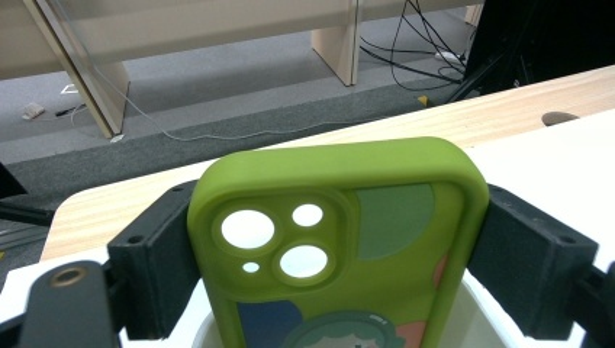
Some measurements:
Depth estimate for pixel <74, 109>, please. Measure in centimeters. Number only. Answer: 168.5
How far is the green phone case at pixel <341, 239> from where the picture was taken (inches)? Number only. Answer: 3.3
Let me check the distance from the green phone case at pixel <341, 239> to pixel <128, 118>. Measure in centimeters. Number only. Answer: 182.7
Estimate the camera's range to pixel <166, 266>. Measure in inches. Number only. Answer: 2.8
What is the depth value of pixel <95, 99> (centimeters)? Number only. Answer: 136.7
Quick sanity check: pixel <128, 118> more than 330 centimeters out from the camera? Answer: No
